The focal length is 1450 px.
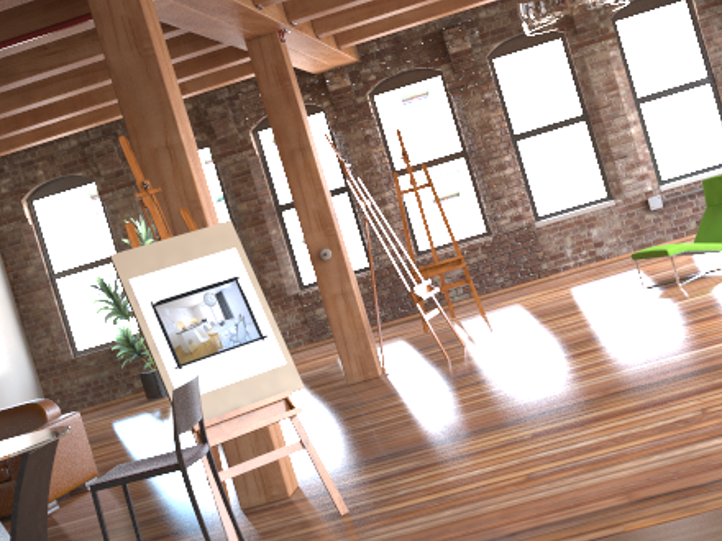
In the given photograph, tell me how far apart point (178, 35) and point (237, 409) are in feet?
15.9

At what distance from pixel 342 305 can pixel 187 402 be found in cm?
689

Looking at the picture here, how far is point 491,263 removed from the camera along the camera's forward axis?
17.1 m

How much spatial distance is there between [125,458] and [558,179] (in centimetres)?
709

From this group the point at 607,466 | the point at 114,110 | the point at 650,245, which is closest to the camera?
the point at 607,466

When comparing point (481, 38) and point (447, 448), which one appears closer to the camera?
point (447, 448)

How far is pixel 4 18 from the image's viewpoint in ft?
31.5

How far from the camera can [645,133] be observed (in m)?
16.9

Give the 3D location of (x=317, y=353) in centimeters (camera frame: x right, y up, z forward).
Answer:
(-49, -93, 1644)

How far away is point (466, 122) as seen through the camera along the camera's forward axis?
17.0 m

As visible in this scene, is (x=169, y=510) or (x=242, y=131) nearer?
(x=169, y=510)

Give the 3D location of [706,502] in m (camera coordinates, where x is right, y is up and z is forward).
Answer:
(1.30, -0.87, 5.49)

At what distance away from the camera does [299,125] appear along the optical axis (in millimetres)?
12380

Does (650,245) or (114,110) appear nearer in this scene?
(114,110)

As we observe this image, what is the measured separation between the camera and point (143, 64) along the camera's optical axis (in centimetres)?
802

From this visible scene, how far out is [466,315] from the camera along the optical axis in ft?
51.3

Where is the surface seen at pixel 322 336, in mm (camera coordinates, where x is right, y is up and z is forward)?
(-462, -794, 17429)

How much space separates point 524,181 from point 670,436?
34.5 feet

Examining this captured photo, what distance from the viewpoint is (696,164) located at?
16.9 m

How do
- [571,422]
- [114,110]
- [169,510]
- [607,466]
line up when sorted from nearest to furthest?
[607,466] → [571,422] → [169,510] → [114,110]

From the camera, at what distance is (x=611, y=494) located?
6041 millimetres

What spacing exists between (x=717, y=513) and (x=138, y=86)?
542 cm

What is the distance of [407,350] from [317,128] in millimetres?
4371
